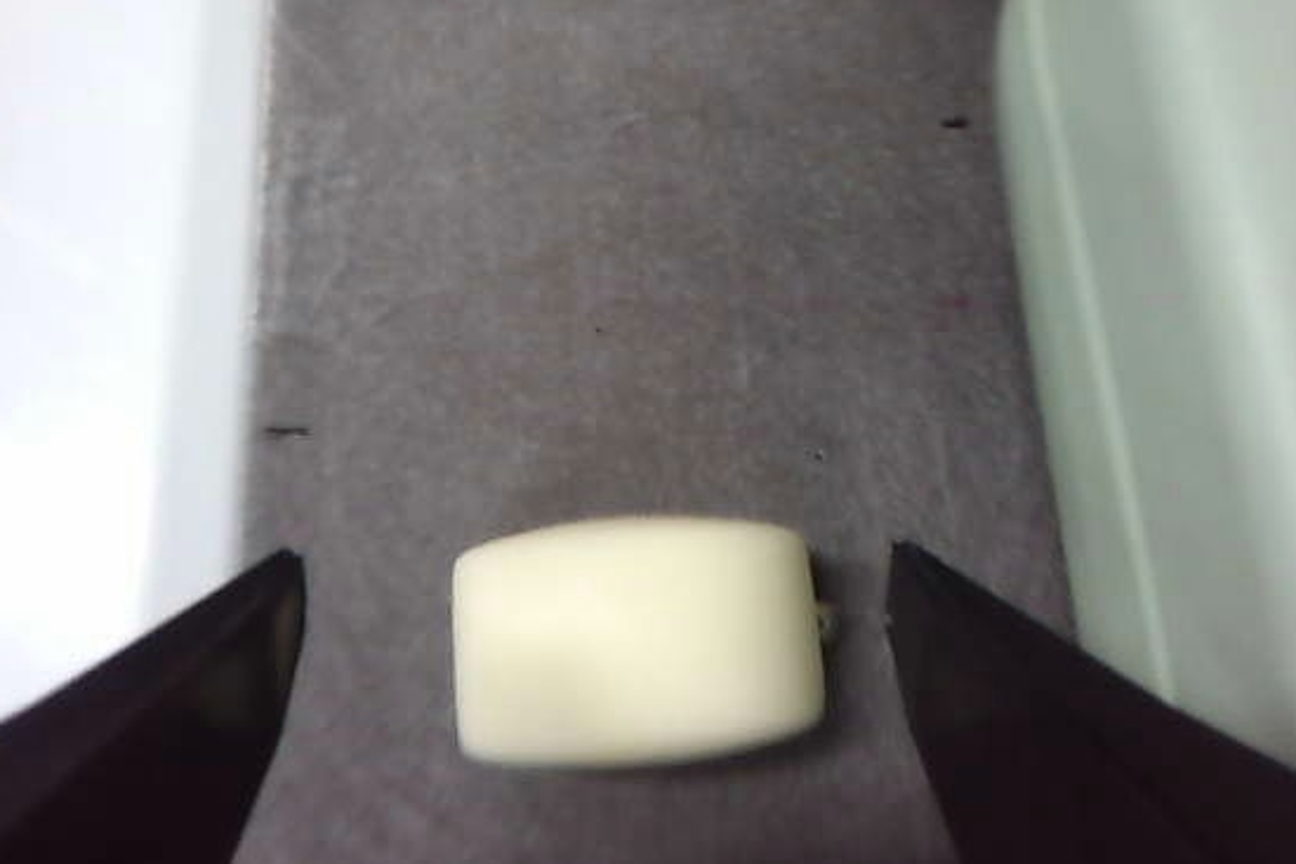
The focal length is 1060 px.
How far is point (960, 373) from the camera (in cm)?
21.5
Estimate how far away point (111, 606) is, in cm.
20.1
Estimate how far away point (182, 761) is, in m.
0.093
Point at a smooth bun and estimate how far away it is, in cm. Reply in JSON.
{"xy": [637, 641], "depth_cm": 16.2}
